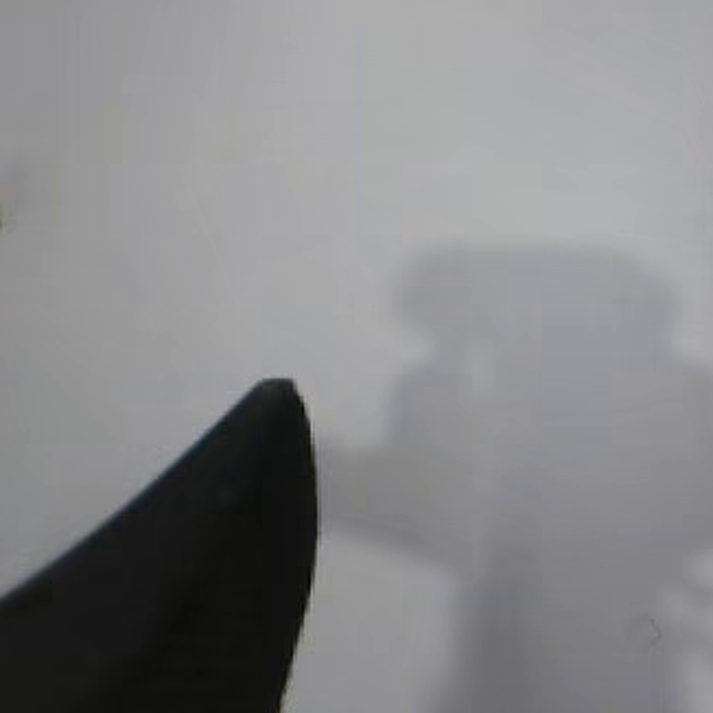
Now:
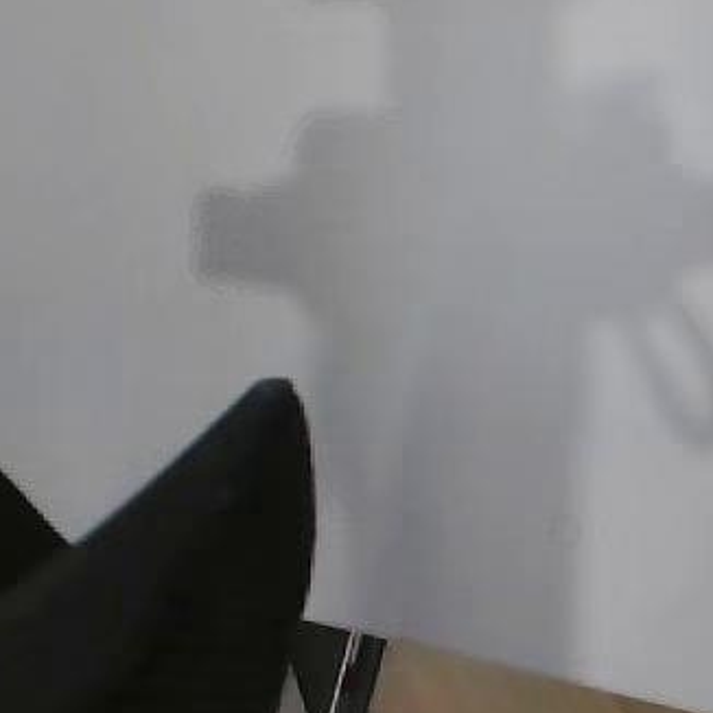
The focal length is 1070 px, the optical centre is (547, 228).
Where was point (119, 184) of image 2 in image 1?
[220, 401]
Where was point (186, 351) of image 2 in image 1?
hidden
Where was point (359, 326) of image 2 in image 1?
[434, 480]
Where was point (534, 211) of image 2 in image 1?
[566, 352]
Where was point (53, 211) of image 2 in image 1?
[169, 433]
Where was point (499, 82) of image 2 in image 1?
[517, 254]
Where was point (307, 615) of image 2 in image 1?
out of view
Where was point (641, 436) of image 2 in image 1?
[701, 530]
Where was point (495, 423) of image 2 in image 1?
[567, 543]
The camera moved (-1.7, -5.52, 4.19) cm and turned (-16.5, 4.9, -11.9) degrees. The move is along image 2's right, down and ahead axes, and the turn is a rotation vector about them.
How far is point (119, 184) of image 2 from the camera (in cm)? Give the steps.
Match in image 1: (220, 401)
Lens distortion: small
With the camera's turn undone = (220, 401) rotated by (16.5, -4.9, 11.9) degrees = (118, 9)
Parallax in y = 9 - 184 = -175 px
Pixels from centre = 9 - 228 = -219 px
Depth = (focal length · move down - pixels from centre · move ahead) / parallax = (1070 · (-5.52) - (-219) · 4.19) / (-175) = (-5906.4 - (-917.61)) / (-175) = -4988.79 / (-175) = 28.5 cm
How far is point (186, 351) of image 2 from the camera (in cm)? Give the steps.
Match in image 1: hidden, so can't triangulate
Estimated depth ≈ 28.0 cm
